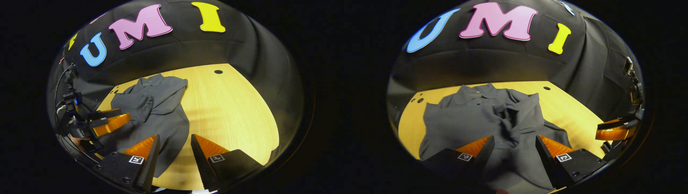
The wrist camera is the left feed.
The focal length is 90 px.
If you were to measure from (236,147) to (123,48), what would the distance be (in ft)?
2.589

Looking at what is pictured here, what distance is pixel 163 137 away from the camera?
25.5 centimetres

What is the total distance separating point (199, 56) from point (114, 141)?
0.738m

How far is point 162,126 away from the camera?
0.297m

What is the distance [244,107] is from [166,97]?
0.329 meters

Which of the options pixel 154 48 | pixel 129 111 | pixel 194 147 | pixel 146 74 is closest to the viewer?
pixel 194 147

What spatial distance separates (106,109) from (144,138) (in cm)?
48.6

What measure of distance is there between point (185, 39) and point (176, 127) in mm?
522

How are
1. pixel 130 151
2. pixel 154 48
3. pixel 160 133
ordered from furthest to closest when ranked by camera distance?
pixel 154 48, pixel 160 133, pixel 130 151

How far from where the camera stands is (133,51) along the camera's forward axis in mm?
454

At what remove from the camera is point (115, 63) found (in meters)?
0.518

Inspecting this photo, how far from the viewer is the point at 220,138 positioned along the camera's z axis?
199mm

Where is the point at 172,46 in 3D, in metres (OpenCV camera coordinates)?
(0.001, -0.369, 0.438)

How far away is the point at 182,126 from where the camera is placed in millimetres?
266

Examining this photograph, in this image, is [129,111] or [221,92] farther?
[129,111]

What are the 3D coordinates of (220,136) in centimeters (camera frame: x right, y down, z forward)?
(14.2, 12.5, 20.5)

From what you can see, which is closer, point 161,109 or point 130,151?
point 130,151

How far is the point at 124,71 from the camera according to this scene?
610 millimetres

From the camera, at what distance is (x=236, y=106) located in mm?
259

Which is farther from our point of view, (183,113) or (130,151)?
(183,113)

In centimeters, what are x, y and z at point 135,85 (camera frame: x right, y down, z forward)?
(-28.8, -11.6, 62.2)

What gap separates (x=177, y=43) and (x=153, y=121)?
0.503 m

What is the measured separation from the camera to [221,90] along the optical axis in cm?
34.6
